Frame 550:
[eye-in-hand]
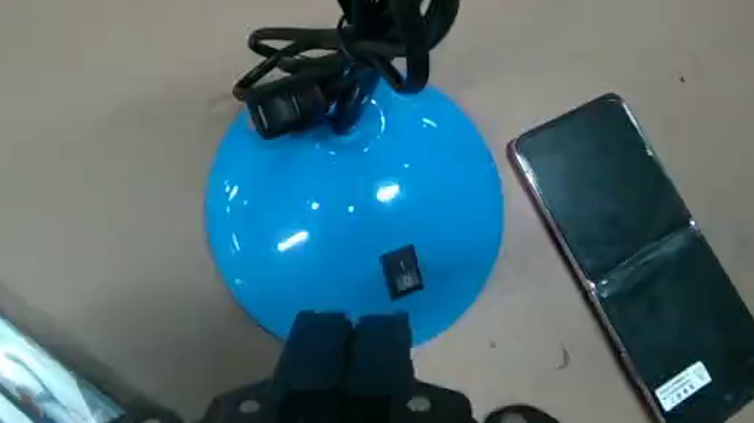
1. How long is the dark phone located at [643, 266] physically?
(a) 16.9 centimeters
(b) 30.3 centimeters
(a) 16.9 centimeters
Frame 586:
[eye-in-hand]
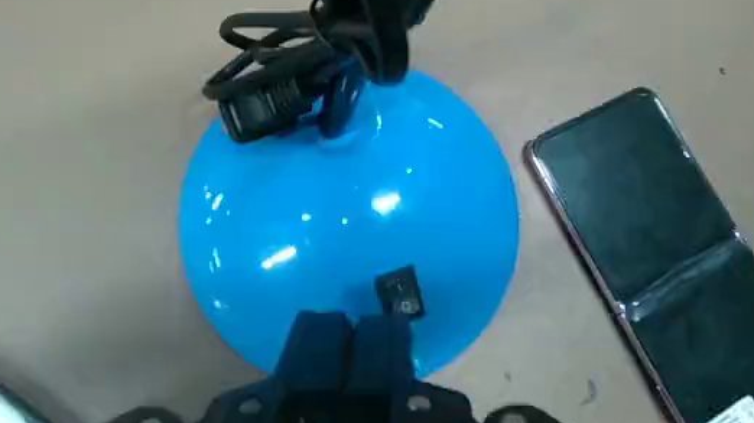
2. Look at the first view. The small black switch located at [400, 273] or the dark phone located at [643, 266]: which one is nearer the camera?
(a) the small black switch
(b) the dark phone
(a) the small black switch
